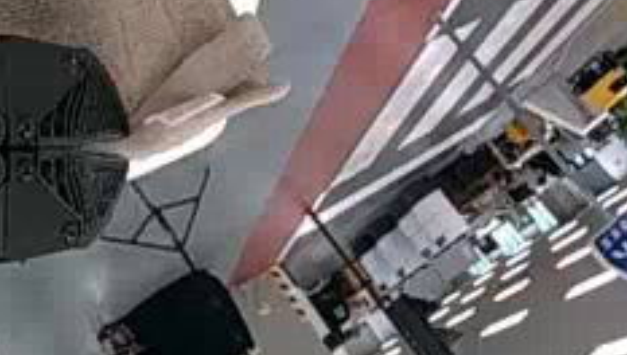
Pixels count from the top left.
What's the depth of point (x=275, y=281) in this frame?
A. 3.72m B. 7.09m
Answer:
B.
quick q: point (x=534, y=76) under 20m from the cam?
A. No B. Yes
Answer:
B.
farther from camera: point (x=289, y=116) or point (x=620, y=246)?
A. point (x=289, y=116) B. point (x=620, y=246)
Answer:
A.
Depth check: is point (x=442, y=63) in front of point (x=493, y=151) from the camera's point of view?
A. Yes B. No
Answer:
A.
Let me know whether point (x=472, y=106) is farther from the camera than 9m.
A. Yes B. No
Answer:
B.
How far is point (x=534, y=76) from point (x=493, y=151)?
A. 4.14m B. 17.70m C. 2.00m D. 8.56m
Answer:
C.
